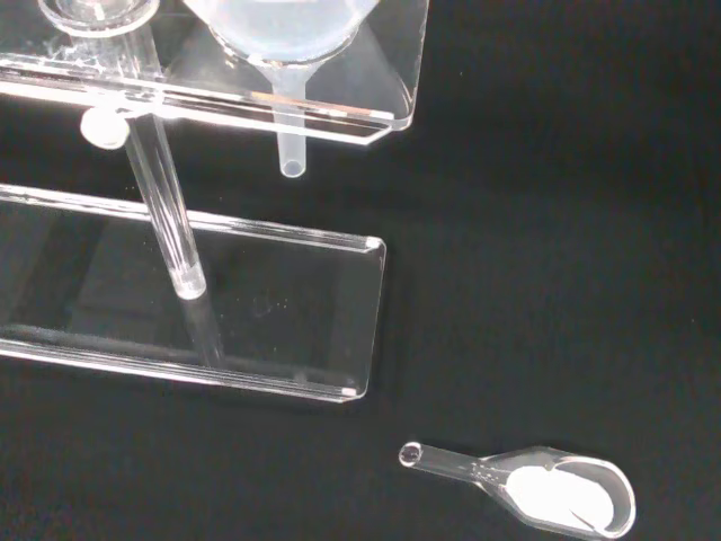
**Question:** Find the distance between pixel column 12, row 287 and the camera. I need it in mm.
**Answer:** 360 millimeters.

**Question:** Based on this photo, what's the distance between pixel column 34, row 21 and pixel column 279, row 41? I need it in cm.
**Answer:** 7.4 centimeters.

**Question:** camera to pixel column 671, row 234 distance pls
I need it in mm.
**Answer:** 408 millimeters.

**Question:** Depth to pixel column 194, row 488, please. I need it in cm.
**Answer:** 31.3 centimeters.

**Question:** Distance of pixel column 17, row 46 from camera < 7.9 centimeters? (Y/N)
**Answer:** N.

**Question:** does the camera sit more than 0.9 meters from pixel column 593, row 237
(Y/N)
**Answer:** N.

